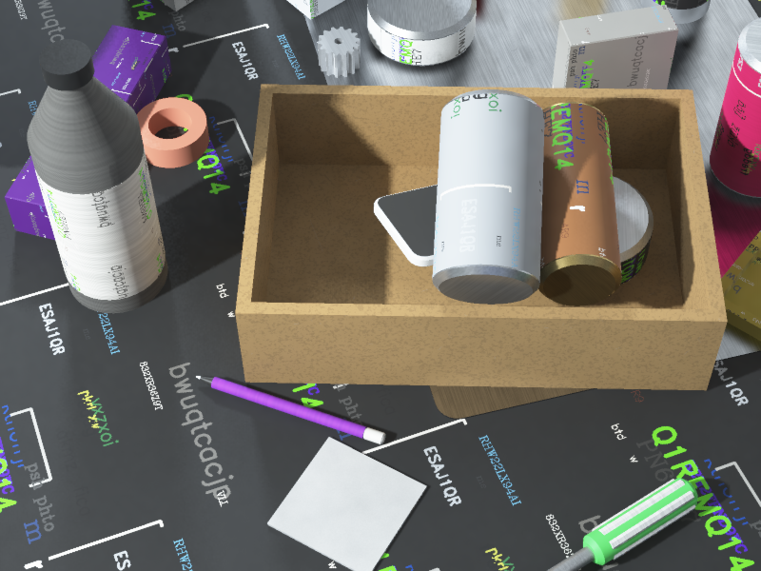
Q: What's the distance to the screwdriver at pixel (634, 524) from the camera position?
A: 85.3 cm
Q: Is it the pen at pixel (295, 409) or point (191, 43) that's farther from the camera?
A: point (191, 43)
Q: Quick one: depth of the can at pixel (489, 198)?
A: 86.9 cm
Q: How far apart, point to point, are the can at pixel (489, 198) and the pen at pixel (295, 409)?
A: 18.6 cm
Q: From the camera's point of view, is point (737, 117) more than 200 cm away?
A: no
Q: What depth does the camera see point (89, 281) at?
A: 95.3 cm
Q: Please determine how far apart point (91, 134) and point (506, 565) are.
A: 35.7 cm
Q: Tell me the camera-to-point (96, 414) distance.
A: 92.9 cm
